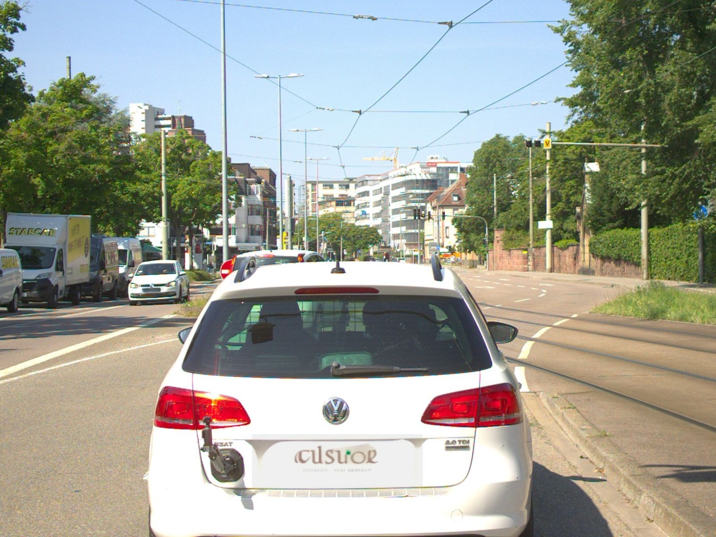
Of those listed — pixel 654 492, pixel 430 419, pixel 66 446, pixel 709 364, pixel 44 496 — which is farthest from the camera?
pixel 709 364

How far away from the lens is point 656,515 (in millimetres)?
8656

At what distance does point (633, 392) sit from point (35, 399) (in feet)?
20.6

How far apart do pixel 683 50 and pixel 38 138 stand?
2310 cm

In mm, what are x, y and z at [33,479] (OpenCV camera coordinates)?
(-2203, 1428, 10440)

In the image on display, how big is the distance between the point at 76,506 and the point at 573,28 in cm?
4792

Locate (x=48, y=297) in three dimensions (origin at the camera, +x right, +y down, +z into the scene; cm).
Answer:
(-1015, 93, 5033)

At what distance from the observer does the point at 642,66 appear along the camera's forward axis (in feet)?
172

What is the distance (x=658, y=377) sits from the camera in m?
17.8

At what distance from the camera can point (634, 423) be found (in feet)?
42.1

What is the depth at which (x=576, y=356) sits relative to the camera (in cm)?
2184

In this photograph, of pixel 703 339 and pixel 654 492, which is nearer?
pixel 654 492

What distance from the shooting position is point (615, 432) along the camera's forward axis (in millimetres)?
12073

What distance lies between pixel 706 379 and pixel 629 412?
13.3ft

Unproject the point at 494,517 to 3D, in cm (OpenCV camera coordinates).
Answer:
(53, 96, 593)

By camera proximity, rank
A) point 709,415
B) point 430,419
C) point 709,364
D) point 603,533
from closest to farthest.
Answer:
point 430,419 < point 603,533 < point 709,415 < point 709,364

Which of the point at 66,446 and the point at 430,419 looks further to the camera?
the point at 66,446

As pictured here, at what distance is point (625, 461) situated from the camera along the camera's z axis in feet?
34.3

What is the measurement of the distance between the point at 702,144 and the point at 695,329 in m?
26.8

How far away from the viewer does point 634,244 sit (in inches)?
3105

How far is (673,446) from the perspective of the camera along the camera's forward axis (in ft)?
36.9

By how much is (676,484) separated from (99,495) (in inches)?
142

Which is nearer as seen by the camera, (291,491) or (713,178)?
(291,491)
